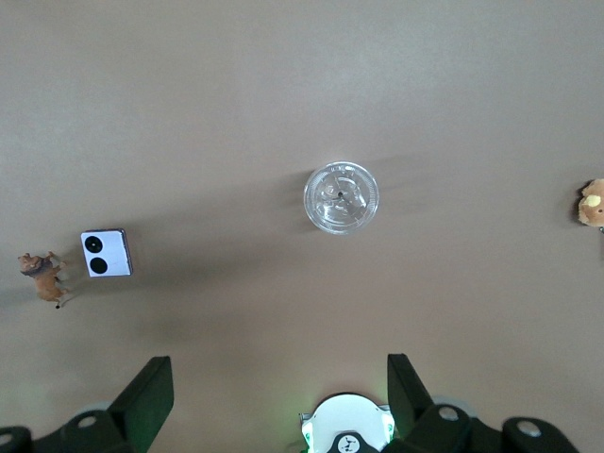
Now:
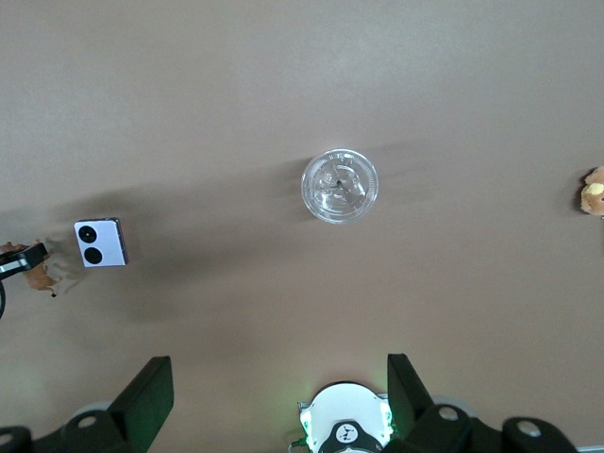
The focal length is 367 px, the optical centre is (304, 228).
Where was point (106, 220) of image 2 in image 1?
[112, 230]
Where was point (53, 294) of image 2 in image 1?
[57, 306]
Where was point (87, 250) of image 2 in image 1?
[93, 260]
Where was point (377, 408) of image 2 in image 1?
[379, 419]
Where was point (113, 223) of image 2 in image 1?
[119, 233]
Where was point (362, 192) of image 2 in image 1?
[363, 204]
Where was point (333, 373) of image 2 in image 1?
[335, 384]
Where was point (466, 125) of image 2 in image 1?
[465, 138]
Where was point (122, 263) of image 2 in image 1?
[127, 273]
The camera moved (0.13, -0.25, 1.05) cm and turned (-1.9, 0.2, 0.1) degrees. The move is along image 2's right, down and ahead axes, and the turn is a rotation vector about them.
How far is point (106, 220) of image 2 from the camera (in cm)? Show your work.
Match in image 1: (112, 230)
Lens distortion: small
With the camera's turn undone = (112, 230) rotated by (1.9, -0.2, -0.1) degrees = (110, 218)
Shift in x = 110 - 106 = 4 px, too small to triangulate
Depth ≈ 61.9 cm
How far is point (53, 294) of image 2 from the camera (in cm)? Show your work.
Match in image 1: (57, 306)
Lens distortion: small
With the camera's turn undone = (57, 306) rotated by (1.9, -0.2, -0.1) degrees = (57, 294)
Shift in x = 57 - 53 = 4 px, too small to triangulate
Depth ≈ 67.8 cm
